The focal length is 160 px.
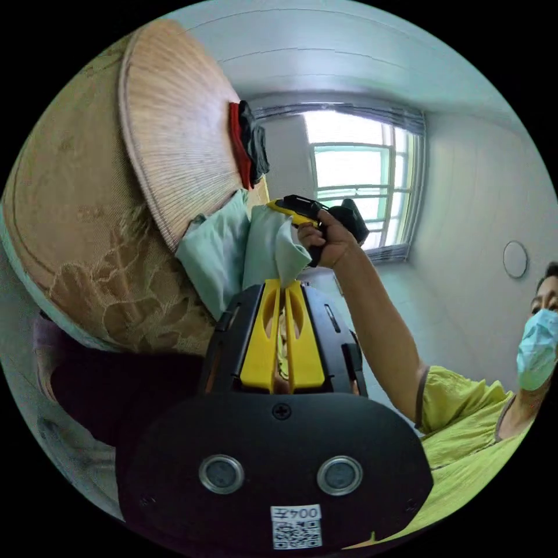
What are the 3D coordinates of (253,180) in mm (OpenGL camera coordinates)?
(-94, 365, -504)

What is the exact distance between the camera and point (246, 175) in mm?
454

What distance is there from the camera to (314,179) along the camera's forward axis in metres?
1.865

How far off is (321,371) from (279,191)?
7.424 ft

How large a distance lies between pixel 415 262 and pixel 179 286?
138.74 inches

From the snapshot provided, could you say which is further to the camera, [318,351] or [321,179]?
[321,179]

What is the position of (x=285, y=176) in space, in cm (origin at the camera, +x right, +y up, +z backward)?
(5.6, 136.7, -181.4)

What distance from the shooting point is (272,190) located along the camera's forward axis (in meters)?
1.930

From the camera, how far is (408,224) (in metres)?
2.268

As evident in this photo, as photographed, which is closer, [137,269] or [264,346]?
[264,346]

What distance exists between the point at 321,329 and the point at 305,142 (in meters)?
2.299

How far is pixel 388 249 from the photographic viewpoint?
256.1 centimetres

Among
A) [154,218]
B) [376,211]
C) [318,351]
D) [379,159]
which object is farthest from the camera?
[376,211]

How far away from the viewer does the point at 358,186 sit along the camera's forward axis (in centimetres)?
197.4

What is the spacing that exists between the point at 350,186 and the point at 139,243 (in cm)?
255.1

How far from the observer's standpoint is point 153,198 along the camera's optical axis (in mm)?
116

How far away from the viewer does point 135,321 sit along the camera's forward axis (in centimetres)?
12.8

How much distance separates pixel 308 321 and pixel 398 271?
329.0cm

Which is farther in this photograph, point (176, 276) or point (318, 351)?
point (176, 276)

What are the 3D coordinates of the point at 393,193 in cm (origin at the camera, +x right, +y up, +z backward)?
(178.3, 143.9, -200.3)

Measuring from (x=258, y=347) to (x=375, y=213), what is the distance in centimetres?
296.1

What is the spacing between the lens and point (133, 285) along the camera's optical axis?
5.00 inches

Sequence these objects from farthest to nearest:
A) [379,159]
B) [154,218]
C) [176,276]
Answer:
[379,159] → [176,276] → [154,218]
